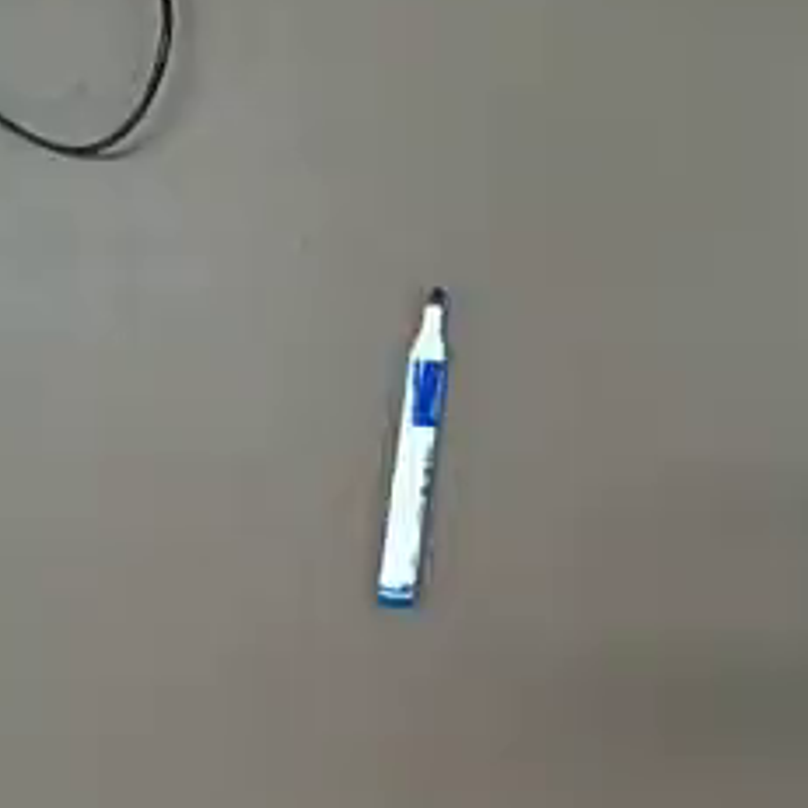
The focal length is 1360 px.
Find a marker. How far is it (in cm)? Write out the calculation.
Position in the image: (428, 355)
Edges: (396, 607), (435, 288)
Apparent size = sqrt((435 - 396)^2 + (607 - 288)^2) = 321 px
Physical size ≈ 13.8 cm
Depth = focal length * physical size / apparent size = 1360 * 13.8 / 321 = 58.5 cm
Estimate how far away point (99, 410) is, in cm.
59.7
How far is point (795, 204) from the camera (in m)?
0.57
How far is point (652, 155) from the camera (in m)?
0.57
